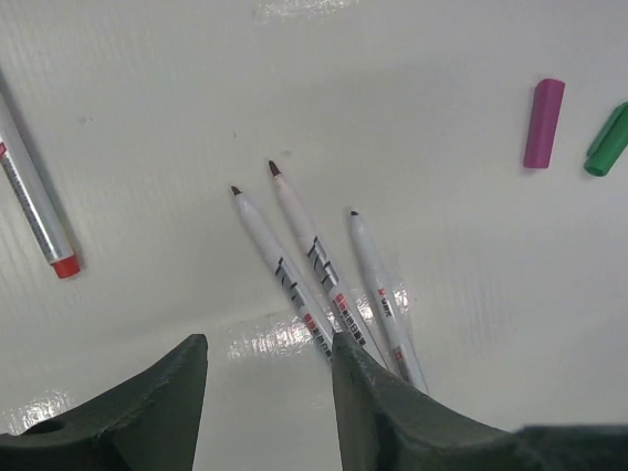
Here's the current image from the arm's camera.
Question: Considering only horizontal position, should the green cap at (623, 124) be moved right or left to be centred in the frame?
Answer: Left

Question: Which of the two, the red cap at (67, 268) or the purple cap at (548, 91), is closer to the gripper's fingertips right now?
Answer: The red cap

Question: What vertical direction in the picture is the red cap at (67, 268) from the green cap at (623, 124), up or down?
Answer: Down

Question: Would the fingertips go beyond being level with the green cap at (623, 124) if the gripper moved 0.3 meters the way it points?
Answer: Yes

